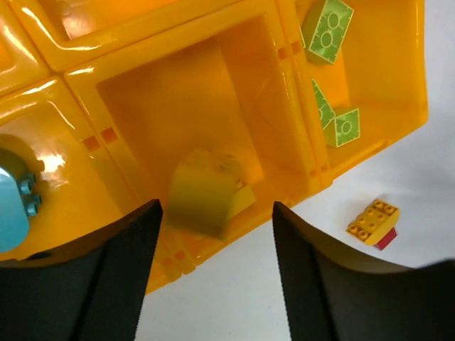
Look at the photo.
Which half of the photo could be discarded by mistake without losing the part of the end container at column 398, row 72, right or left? left
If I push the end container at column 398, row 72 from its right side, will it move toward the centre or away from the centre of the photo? toward the centre
